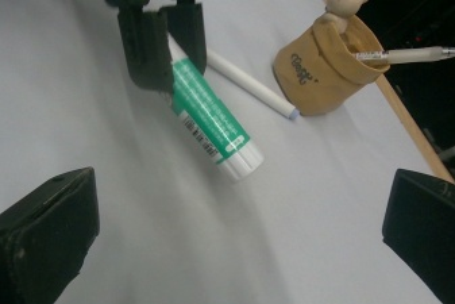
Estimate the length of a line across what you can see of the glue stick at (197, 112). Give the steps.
Physical size ≈ 2.2 cm
Edges: (184, 123), (217, 97)
Size in the image = sqrt((217 - 184)^2 + (123 - 97)^2) = 42 px
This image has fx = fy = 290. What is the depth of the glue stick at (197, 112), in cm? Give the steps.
Distance = focal length * physical size / size in the image = 290 * 2.2 / 42 = 15.2 cm
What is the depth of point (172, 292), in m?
0.166
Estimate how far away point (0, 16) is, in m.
0.196
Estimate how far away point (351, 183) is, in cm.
28.8
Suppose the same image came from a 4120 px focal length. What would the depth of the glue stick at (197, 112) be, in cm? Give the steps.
Distance = focal length * physical size / size in the image = 4120 * 2.2 / 42 = 215.8 cm
